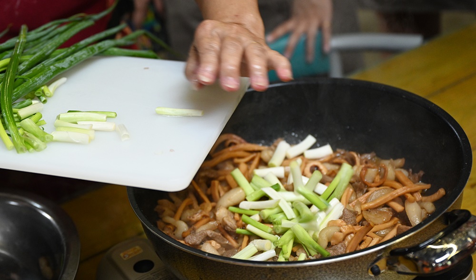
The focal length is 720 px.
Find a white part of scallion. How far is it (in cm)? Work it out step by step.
Pixel: (82, 117)
Edge pixels: (58, 116), (106, 117)
Apparent size = √((106 − 58)² + (117 − 116)²) = 48 px
True size ≈ 4.9 cm
Depth = focal length × true size ÷ apparent size = 720 × 4.9 ÷ 48 = 73.5 cm
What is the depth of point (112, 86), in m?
0.797
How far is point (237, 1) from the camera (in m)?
0.788
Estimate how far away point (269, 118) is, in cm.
89.8
